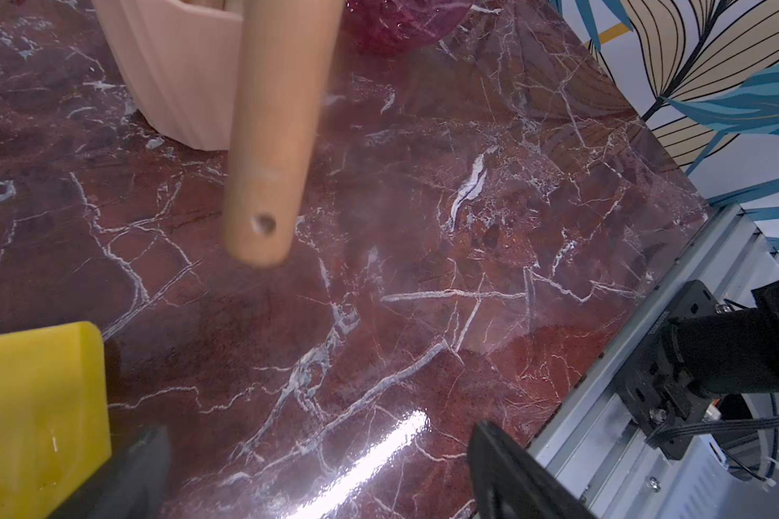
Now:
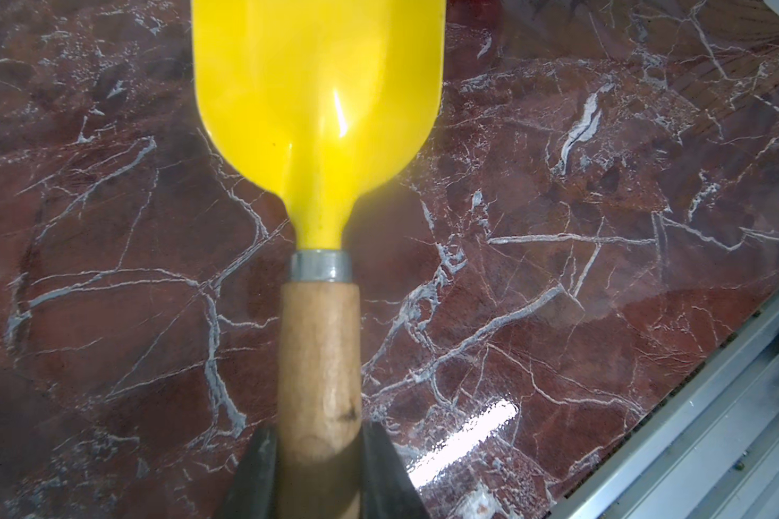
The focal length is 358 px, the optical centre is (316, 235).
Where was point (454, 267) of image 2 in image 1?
[347, 327]
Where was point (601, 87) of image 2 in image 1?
[487, 148]
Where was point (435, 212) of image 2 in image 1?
[332, 270]
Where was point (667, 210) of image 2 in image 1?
[536, 265]
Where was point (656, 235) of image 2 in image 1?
[526, 289]
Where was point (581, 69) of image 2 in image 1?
[471, 130]
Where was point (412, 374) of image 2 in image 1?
[299, 446]
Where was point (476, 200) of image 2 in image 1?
[372, 257]
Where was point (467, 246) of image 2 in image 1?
[361, 305]
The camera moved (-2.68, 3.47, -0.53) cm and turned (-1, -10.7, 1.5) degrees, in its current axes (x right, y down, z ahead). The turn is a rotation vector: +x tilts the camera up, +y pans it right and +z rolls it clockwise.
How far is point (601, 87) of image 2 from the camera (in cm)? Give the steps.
Same point in image 1: (487, 148)
Lens distortion: small, but non-square pixels can throw off triangulation
Depth by eye ~ 33.9 cm
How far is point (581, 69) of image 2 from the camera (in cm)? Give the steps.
Same point in image 1: (471, 130)
Lens distortion: small, but non-square pixels can throw off triangulation
Depth by eye ~ 34.4 cm
